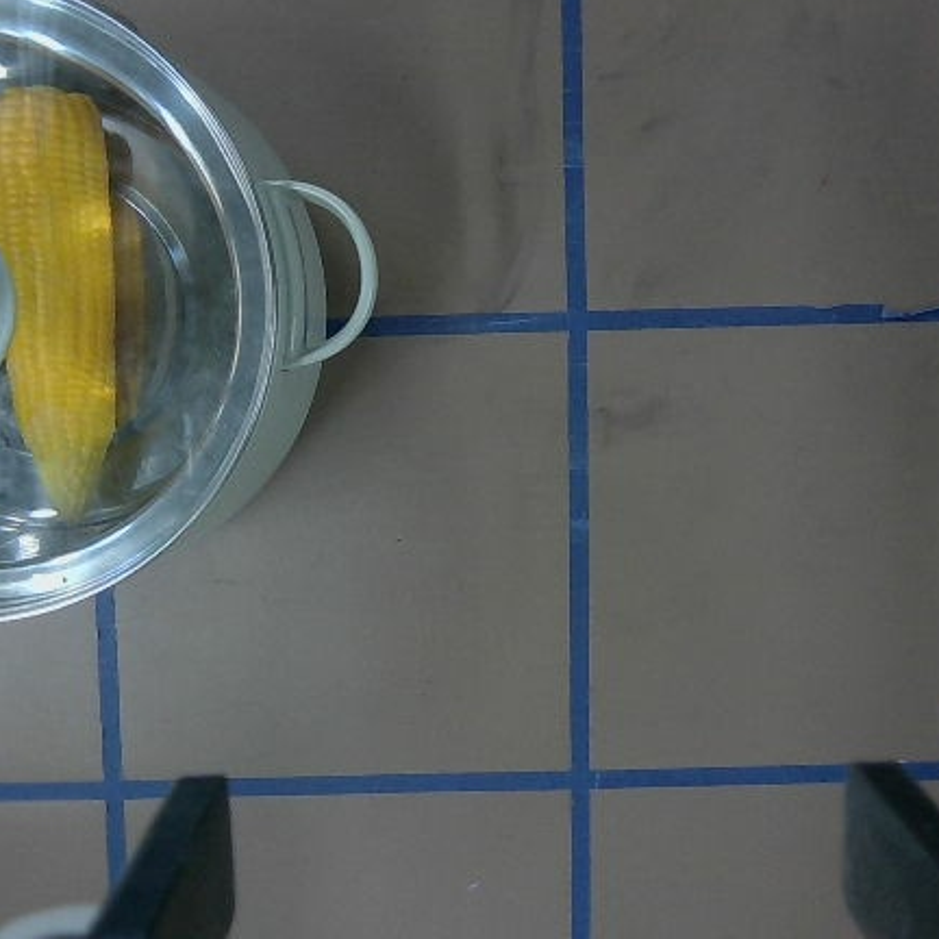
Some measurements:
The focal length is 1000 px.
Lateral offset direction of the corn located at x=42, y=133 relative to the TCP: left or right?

Left.

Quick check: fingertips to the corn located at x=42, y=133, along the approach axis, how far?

0.238 metres.

